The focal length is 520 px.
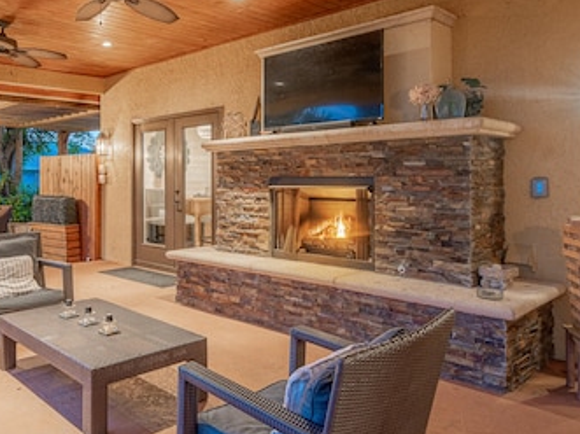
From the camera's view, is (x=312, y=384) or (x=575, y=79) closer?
(x=312, y=384)

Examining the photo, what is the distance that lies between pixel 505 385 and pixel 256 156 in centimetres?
286

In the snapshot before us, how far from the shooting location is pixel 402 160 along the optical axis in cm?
431

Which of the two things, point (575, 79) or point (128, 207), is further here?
point (128, 207)

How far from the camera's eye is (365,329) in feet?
14.1

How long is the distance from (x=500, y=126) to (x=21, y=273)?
3959mm

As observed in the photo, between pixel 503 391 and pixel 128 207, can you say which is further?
pixel 128 207

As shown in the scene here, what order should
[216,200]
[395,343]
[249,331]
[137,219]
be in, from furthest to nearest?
[137,219] → [216,200] → [249,331] → [395,343]

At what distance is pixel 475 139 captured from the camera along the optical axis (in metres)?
4.04

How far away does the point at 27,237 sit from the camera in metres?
4.47

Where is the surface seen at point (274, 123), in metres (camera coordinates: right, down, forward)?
(-0.18, -0.95, 5.20)

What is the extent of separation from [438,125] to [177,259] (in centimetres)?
294

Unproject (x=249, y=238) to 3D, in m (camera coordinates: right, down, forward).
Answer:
(-0.44, 0.21, 5.43)

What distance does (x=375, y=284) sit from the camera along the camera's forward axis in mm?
4153

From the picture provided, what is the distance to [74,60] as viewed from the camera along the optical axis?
21.3ft

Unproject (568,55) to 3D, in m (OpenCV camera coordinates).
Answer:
(1.98, -1.20, 4.11)

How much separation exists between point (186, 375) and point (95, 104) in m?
7.53

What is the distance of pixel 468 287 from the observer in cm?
405

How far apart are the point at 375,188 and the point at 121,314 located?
2.28 m

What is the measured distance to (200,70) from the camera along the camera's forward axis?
20.9ft

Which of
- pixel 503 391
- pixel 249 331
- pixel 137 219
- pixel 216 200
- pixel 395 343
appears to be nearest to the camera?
pixel 395 343

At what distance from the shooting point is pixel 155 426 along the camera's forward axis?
294 cm

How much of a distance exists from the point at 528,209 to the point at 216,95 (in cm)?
355
